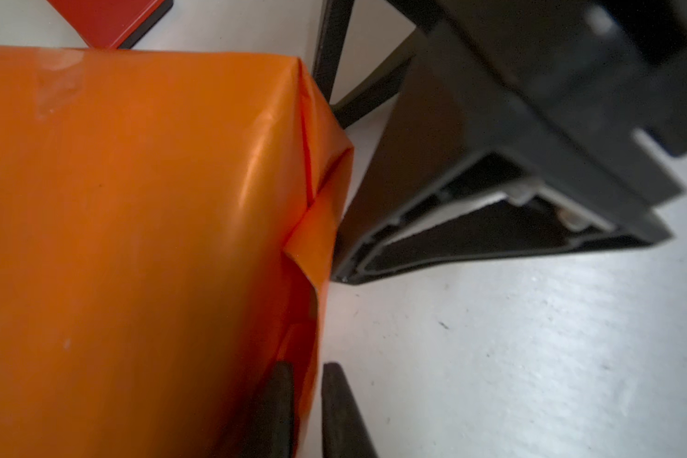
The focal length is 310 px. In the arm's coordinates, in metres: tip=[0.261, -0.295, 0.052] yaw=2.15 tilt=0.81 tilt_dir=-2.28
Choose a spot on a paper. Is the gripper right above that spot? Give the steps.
Paper: at (81, 216)
Going straight down, the gripper lands at: (305, 384)
Gap right in the image ≈ -0.052 m
Gap up in the image ≈ 0.045 m
Image right, in the arm's axes = (cos(yaw), sin(yaw)) = (cos(2.15), sin(2.15)) = (-0.547, 0.837)
Image up, in the arm's axes = (-sin(yaw), cos(yaw)) = (-0.837, -0.547)
Move = gap right × image right + gap up × image up = -0.052 × (-0.547, 0.837) + 0.045 × (-0.837, -0.547) = (-0.009, -0.068) m
Target = tip + move = (0.261, -0.295) + (-0.009, -0.068) = (0.252, -0.363) m
Distance to move = √((-0.009)² + (-0.068)²) = 0.069 m
Lined up (within 0.02 m)? 0.069 ≥ 0.02, so no
